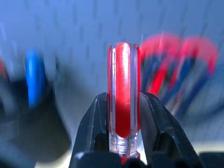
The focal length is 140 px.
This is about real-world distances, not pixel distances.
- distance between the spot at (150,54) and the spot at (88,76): 9.2 cm.
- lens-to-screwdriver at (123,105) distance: 9.5 cm.
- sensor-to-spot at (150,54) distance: 17.1 cm.
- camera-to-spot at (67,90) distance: 22.4 cm.
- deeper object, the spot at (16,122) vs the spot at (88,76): The spot at (88,76).
